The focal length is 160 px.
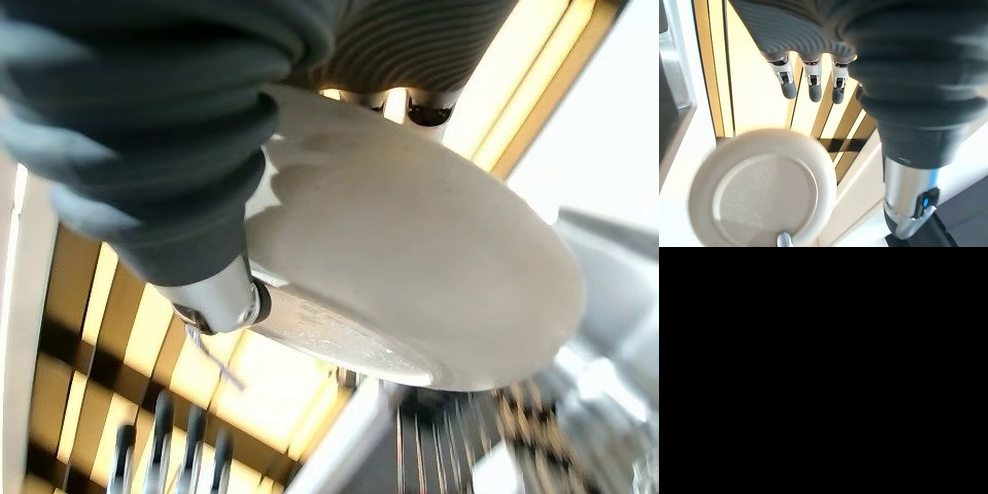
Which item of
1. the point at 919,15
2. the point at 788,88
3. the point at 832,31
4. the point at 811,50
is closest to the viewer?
the point at 919,15

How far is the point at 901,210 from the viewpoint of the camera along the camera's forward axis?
0.095 meters

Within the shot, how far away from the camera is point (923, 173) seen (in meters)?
0.077

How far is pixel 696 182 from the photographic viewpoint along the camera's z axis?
21.0 cm

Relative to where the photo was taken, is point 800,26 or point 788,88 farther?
point 788,88

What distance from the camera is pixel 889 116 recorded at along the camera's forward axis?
6.7cm

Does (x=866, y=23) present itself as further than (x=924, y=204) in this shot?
No

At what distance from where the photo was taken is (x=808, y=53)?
95mm

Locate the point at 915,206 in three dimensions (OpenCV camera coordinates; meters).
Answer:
(0.049, 0.041, 0.089)

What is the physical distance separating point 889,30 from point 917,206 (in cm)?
8.8

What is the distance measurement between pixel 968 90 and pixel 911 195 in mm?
58

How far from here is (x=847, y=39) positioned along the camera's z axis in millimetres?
63

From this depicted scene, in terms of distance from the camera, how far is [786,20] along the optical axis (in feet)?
0.234

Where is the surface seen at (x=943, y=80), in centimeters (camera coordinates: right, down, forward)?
(3.8, -1.7, 5.3)

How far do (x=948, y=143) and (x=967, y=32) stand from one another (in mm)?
41

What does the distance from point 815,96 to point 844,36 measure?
5.34 inches

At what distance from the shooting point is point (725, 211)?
22.8cm

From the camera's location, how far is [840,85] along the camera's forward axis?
0.588 ft

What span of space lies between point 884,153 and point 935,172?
0.079 ft

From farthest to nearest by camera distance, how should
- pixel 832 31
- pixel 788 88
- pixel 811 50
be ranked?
pixel 788 88 > pixel 811 50 > pixel 832 31

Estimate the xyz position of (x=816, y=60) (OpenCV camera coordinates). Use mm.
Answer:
(-8, -59, 131)

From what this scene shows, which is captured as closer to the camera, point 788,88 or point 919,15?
point 919,15

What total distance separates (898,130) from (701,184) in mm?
249
